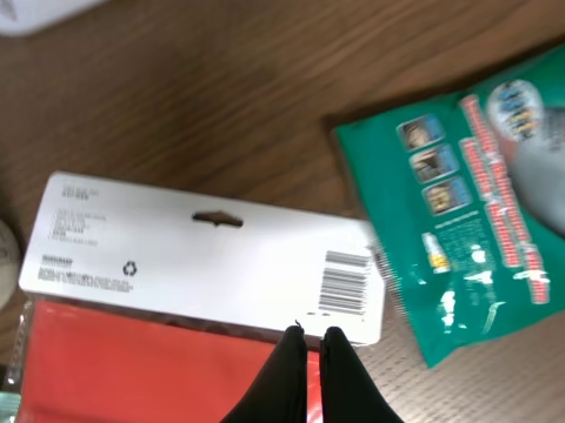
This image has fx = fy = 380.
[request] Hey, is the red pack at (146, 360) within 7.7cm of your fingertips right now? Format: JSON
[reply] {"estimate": false}
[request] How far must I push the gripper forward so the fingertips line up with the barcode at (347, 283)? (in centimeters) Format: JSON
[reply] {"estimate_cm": 10.6}
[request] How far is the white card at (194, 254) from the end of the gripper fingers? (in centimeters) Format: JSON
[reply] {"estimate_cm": 13.8}
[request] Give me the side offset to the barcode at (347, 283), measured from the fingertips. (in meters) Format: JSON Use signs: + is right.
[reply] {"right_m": 0.018}
